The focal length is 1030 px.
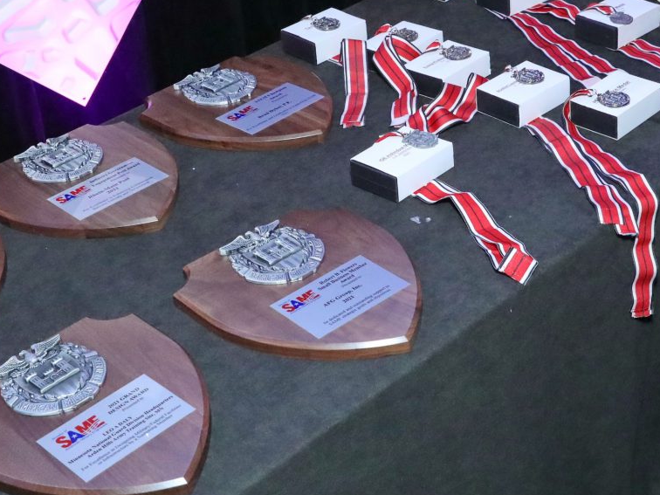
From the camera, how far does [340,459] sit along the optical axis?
1036 mm

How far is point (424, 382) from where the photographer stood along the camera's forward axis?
109cm

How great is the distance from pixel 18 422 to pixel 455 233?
22.2 inches

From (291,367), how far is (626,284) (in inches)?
18.4

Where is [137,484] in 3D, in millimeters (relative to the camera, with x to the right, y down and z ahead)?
(-175, 216, 935)

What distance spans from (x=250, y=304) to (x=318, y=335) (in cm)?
10

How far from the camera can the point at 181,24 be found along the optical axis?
2068mm

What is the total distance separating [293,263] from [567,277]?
1.07 ft

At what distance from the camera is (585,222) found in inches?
49.9

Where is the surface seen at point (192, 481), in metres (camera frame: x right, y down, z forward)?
(-0.13, 0.22, 0.95)

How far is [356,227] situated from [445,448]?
11.2 inches

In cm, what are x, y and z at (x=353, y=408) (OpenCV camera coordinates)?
(2, 16, 103)

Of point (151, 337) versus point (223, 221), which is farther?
point (223, 221)

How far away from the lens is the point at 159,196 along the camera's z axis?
52.8 inches

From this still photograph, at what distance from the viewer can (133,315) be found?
115 centimetres

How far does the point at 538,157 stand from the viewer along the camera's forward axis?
1396 millimetres

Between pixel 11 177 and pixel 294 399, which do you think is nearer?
pixel 294 399

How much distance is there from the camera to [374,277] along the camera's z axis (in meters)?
1.16

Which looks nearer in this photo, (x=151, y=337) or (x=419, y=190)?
(x=151, y=337)

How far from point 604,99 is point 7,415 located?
0.89 metres

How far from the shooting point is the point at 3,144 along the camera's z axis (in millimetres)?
1915
